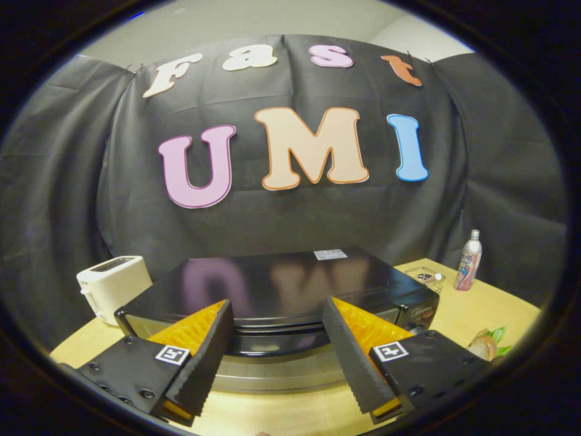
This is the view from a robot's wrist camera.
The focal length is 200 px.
Q: Which of the surface at (x=252, y=301) and the surface at (x=163, y=131) is the camera farther from?
A: The surface at (x=163, y=131)
Q: Camera-to-surface at (x=307, y=138) range? [cm]
A: 58 cm
Q: The surface at (x=141, y=127) — depth? [cm]
A: 54 cm
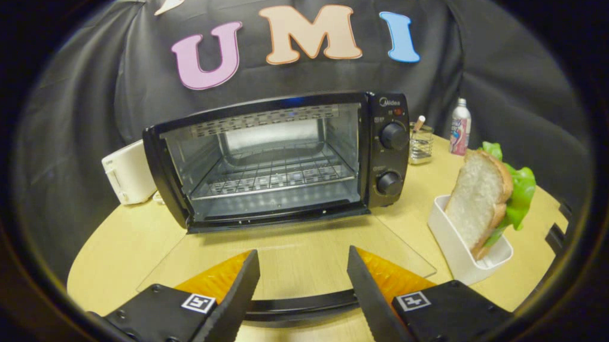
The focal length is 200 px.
Q: Which of the white holder near (x=460, y=252) and the surface at (x=400, y=85) is the camera farther from?
A: The surface at (x=400, y=85)
Q: Camera-to-surface at (x=198, y=63) range? [cm]
A: 54 cm
Q: The surface at (x=239, y=296) — depth? [cm]
A: 8 cm
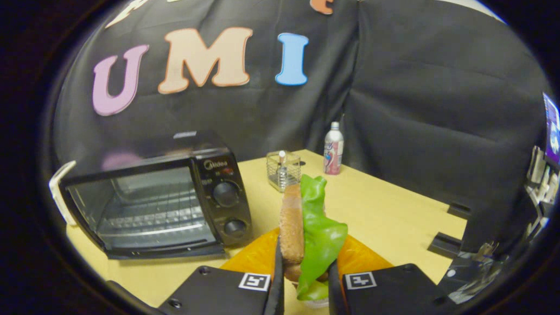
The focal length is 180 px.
Q: Which of the surface at (x=260, y=141) and the pale wooden table near (x=391, y=212) is the camera farther from?
A: The surface at (x=260, y=141)
Q: Camera-to-surface at (x=277, y=108) range? [cm]
A: 74 cm
Q: The surface at (x=444, y=215) — depth? [cm]
A: 28 cm
